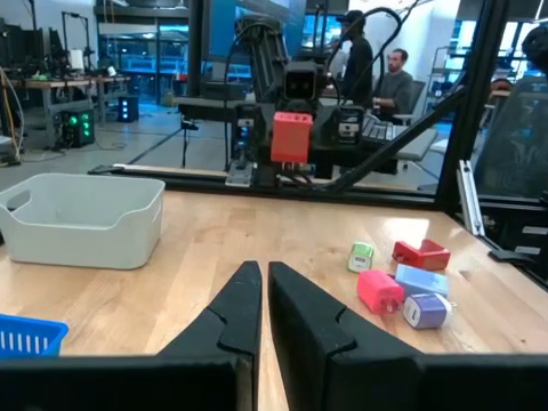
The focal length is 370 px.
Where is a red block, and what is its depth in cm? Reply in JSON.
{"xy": [291, 123], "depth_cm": 48.1}
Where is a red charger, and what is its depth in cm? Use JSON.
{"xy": [428, 258], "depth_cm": 51.8}
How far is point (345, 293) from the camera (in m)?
0.472
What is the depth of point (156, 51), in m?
4.367
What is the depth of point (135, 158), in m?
3.328
